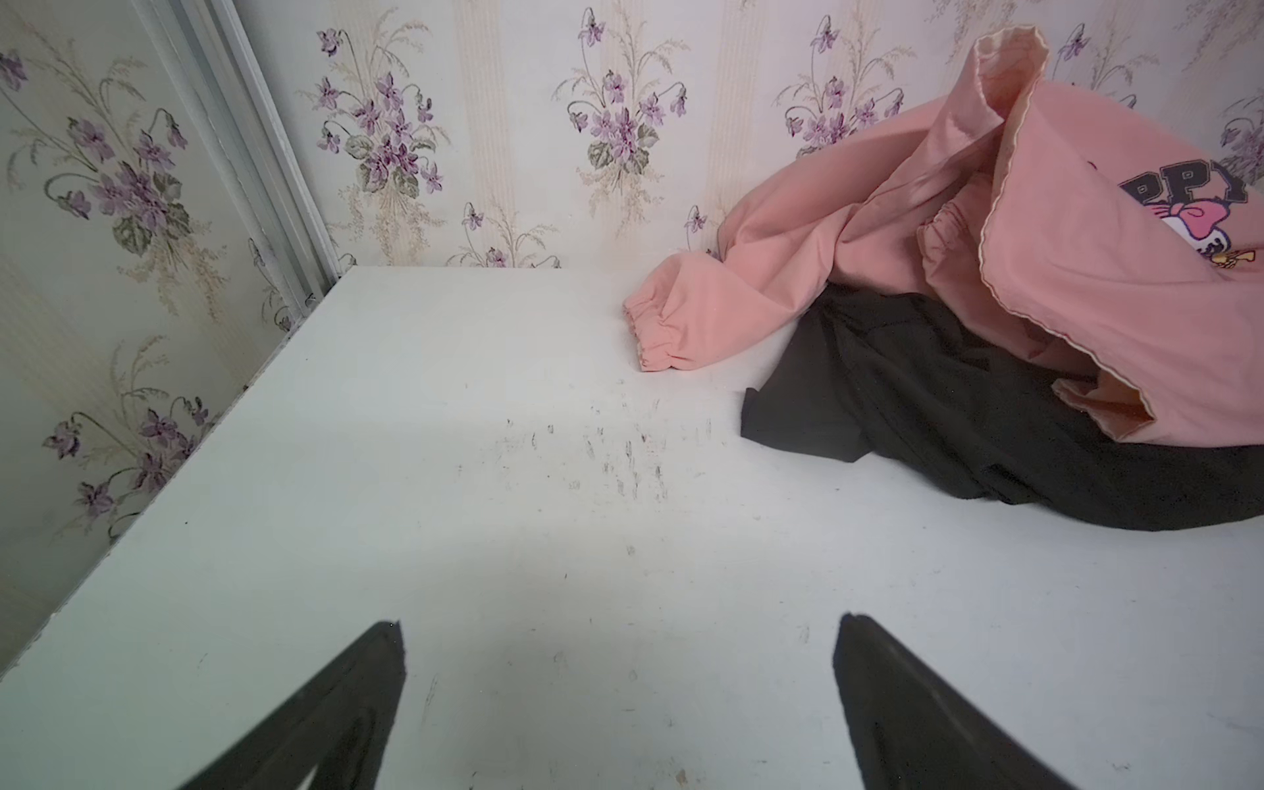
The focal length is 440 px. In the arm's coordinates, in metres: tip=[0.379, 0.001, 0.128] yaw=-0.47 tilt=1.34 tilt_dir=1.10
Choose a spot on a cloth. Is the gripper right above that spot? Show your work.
Cloth: pixel (923, 417)
Spot straight below the gripper: (624, 789)
Gap right in the image ≈ 0.189 m
Gap up in the image ≈ 0.159 m
Image right, in the arm's axes = (cos(yaw), sin(yaw)) = (cos(-0.47), sin(-0.47)) = (0.892, -0.453)
Image up, in the arm's axes = (-sin(yaw), cos(yaw)) = (0.453, 0.892)
Move = gap right × image right + gap up × image up = 0.189 × (0.892, -0.453) + 0.159 × (0.453, 0.892) = (0.241, 0.056) m
Goal = tip + move = (0.379, 0.001) + (0.241, 0.056) = (0.620, 0.057) m
Length of the move = √(0.241² + 0.056²) = 0.247 m
Lined up (within 0.02 m)? 0.247 ≥ 0.02, so no
